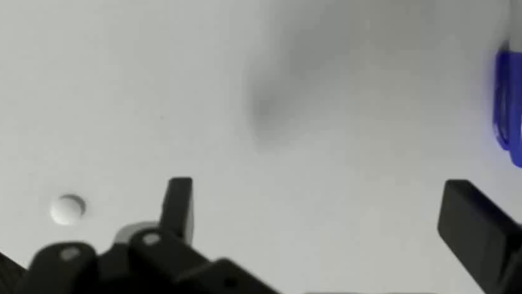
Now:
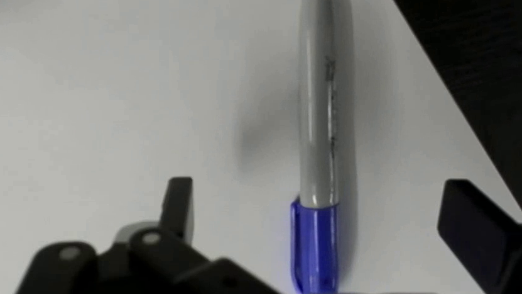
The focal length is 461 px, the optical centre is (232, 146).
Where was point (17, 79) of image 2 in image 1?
out of view
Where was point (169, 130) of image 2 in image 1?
out of view
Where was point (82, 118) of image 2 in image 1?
out of view
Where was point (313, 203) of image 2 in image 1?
out of view
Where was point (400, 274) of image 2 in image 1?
out of view
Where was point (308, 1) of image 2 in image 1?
out of view
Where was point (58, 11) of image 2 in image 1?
out of view
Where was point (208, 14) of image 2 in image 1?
out of view
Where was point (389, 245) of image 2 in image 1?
out of view
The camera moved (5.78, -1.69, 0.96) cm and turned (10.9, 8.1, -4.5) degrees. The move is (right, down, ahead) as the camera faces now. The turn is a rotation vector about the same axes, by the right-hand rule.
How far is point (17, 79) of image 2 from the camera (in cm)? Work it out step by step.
Match in image 1: out of view, so can't triangulate
Depth by eye ~ 17.0 cm
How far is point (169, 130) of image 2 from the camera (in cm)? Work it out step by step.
Match in image 1: out of view, so can't triangulate
Depth by eye ~ 18.6 cm
